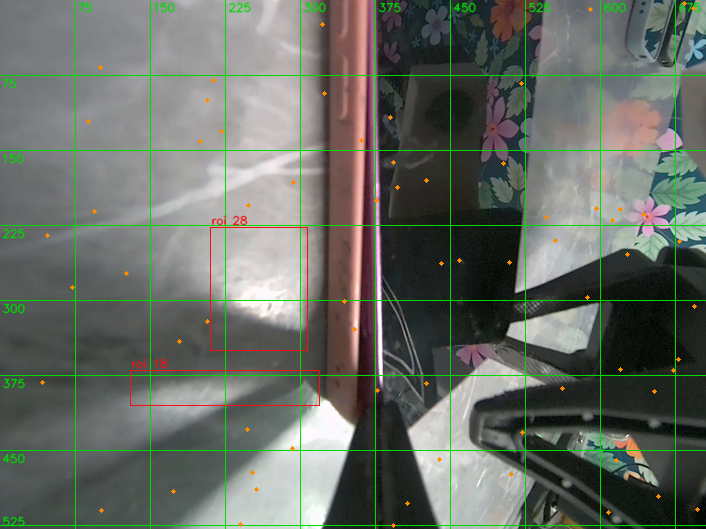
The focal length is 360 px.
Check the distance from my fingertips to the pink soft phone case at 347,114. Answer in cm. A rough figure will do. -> It measures 7 centimeters.
